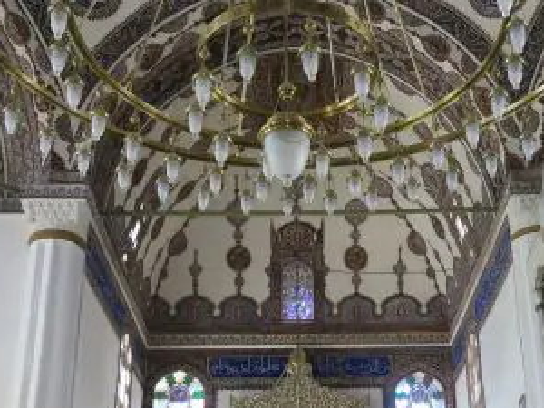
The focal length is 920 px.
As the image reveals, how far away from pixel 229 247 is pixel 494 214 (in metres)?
4.61

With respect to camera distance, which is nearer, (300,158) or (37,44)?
(300,158)

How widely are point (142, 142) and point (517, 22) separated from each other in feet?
7.02

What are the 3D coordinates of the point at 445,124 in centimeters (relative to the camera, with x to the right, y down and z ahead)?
(184, -84, 986)

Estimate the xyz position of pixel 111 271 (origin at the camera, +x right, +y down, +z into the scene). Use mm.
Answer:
(-1782, 754, 10324)

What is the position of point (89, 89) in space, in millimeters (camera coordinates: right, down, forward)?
(-1733, -1075, 9037)

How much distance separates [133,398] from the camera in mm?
11775

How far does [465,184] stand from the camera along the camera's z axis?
35.1ft

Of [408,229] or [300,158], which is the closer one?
[300,158]

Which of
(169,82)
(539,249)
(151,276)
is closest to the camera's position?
(539,249)

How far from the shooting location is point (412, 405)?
12234 millimetres

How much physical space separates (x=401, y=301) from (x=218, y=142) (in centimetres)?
833

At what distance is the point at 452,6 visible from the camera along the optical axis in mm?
9075

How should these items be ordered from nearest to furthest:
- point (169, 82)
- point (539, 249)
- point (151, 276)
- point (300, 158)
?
1. point (300, 158)
2. point (539, 249)
3. point (169, 82)
4. point (151, 276)

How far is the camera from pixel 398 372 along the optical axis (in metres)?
12.4

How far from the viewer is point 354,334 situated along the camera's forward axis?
12.6 metres

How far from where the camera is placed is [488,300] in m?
10.2

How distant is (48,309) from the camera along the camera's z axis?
334 inches

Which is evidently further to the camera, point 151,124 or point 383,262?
point 383,262

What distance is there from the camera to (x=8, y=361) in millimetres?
8923

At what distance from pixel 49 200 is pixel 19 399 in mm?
1959

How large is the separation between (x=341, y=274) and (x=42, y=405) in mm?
5793

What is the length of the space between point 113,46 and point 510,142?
155 inches
